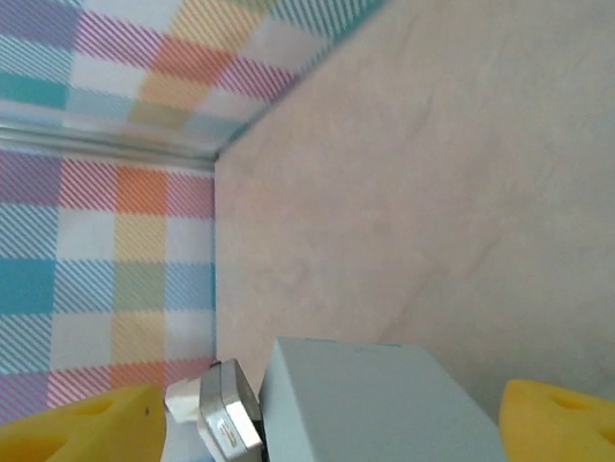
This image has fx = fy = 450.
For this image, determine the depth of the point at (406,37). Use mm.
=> 420 mm
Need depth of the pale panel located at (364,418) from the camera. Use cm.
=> 20.3 cm
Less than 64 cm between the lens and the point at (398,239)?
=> yes
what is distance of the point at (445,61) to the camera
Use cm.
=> 37.5 cm
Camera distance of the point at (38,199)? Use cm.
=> 75.2 cm
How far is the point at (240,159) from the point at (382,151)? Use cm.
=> 36.3 cm
